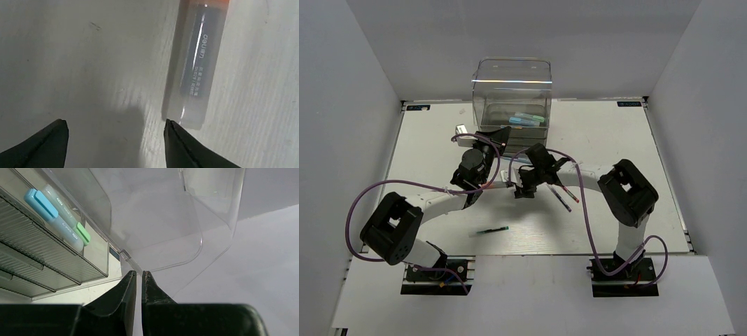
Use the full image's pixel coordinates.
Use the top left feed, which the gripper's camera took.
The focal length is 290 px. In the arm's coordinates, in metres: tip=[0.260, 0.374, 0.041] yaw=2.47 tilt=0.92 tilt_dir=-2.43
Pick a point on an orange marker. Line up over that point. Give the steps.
Orange marker: at (206, 23)
Where the gripper would land: (106, 123)
Error right in the picture: about 0.055 m
Error up in the picture: about 0.059 m
Picture right, in the arm's axes = (cos(yaw), sin(yaw)) = (cos(2.47), sin(2.47)) = (-0.783, 0.622)
Picture up, in the arm's axes = (-sin(yaw), cos(yaw)) = (-0.622, -0.783)
Move = error right * picture right + error up * picture up = 0.055 * (-0.783, 0.622) + 0.059 * (-0.622, -0.783) = (-0.080, -0.012) m
Target = tip + move = (0.260, 0.374) + (-0.080, -0.012) = (0.180, 0.362) m
Distance to move = sqrt((-0.080)^2 + (-0.012)^2) = 0.081 m
Already lined up (within 0.02 m)? 0.081 >= 0.02, so no
